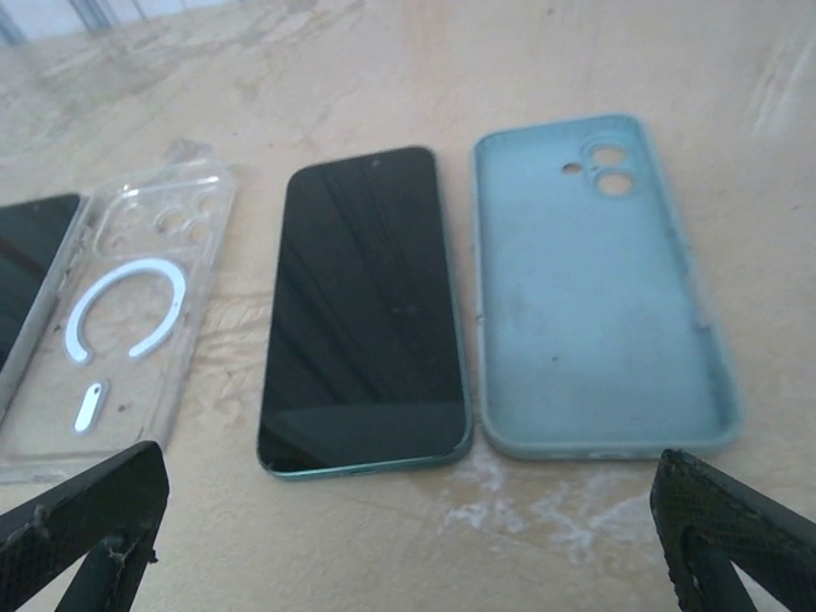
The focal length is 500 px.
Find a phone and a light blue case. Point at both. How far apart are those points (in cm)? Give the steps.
Phone: pixel (366, 395), depth ≈ 16.7 cm
Light blue case: pixel (604, 364), depth ≈ 16.6 cm
Offset in the image plane ≈ 8.0 cm
Depth offset = 16.7 - 16.6 = 0.1 cm
Distance = sqrt(offset in the image plane^2 + depth offset^2) = sqrt(8.0^2 + 0.1^2) = 8.0 cm
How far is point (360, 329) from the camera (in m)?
0.182
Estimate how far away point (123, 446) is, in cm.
18.0
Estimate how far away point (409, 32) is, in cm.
32.0
